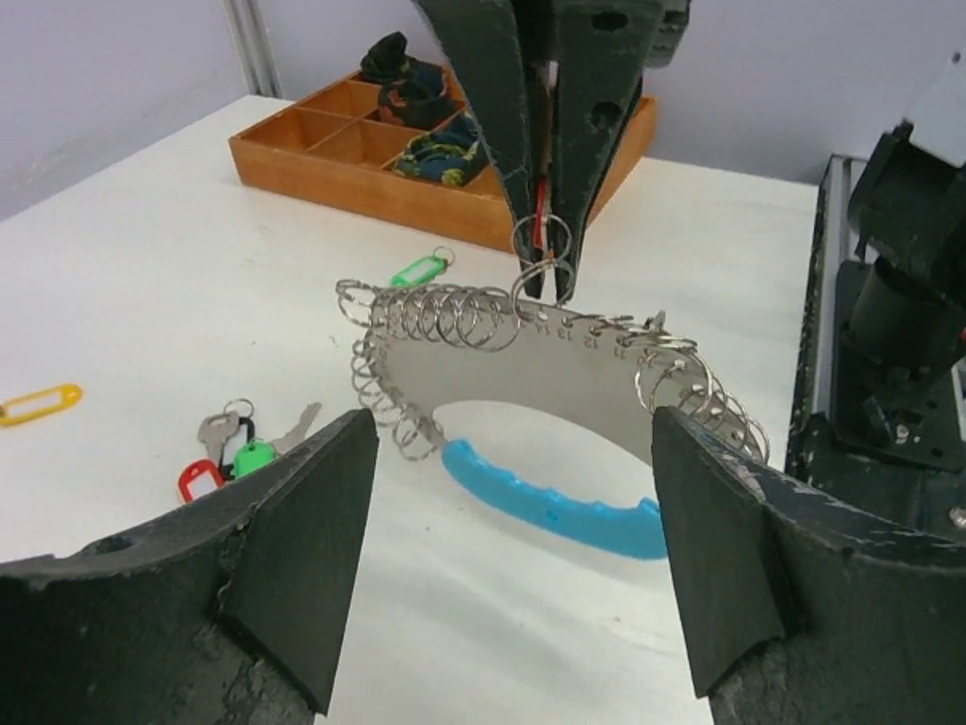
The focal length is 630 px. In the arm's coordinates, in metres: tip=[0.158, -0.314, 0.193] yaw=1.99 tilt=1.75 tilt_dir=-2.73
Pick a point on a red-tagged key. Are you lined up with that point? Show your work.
Red-tagged key: at (200, 477)
Where the gripper would land if lowered vertically: (532, 710)
Gap right in the image ≈ -0.185 m
Gap up in the image ≈ 0.120 m
Image right, in the arm's axes = (cos(yaw), sin(yaw)) = (cos(1.99), sin(1.99)) = (-0.407, 0.913)
Image up, in the arm's axes = (-sin(yaw), cos(yaw)) = (-0.913, -0.407)
Move = gap right × image right + gap up × image up = -0.185 × (-0.407, 0.913) + 0.120 × (-0.913, -0.407) = (-0.034, -0.218) m
Target = tip + move = (0.158, -0.314) + (-0.034, -0.218) = (0.124, -0.532) m
Length of the move = √((-0.034)² + (-0.218)²) = 0.221 m
Lined up (within 0.02 m)? 0.221 ≥ 0.02, so no
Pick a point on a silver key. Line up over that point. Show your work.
Silver key: at (218, 428)
Where the gripper would land if lowered vertically: (532, 710)
Gap right in the image ≈ -0.188 m
Gap up in the image ≈ 0.157 m
Image right, in the arm's axes = (cos(yaw), sin(yaw)) = (cos(1.99), sin(1.99)) = (-0.407, 0.913)
Image up, in the arm's axes = (-sin(yaw), cos(yaw)) = (-0.913, -0.407)
Move = gap right × image right + gap up × image up = -0.188 × (-0.407, 0.913) + 0.157 × (-0.913, -0.407) = (-0.067, -0.236) m
Target = tip + move = (0.158, -0.314) + (-0.067, -0.236) = (0.091, -0.550) m
Length of the move = √((-0.067)² + (-0.236)²) = 0.245 m
Lined up before the move (within 0.02 m)? 0.245 ≥ 0.02, so no
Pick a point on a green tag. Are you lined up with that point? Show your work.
Green tag: at (258, 452)
Where the gripper would land if lowered vertically: (532, 710)
Gap right in the image ≈ -0.156 m
Gap up in the image ≈ 0.135 m
Image right, in the arm's axes = (cos(yaw), sin(yaw)) = (cos(1.99), sin(1.99)) = (-0.407, 0.913)
Image up, in the arm's axes = (-sin(yaw), cos(yaw)) = (-0.913, -0.407)
Move = gap right × image right + gap up × image up = -0.156 × (-0.407, 0.913) + 0.135 × (-0.913, -0.407) = (-0.060, -0.197) m
Target = tip + move = (0.158, -0.314) + (-0.060, -0.197) = (0.098, -0.511) m
Length of the move = √((-0.060)² + (-0.197)²) = 0.206 m
Lined up (within 0.02 m)? 0.206 ≥ 0.02, so no
